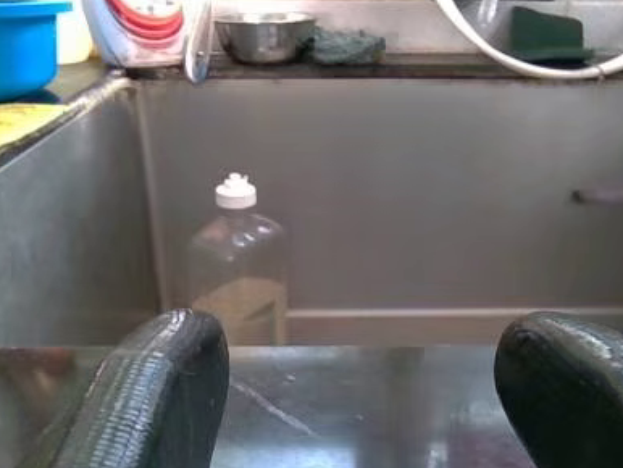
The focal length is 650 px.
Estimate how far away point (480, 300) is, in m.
0.605
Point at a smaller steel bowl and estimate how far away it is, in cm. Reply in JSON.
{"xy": [254, 37], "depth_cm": 50.8}
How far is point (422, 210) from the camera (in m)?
0.564
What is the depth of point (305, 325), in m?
0.594
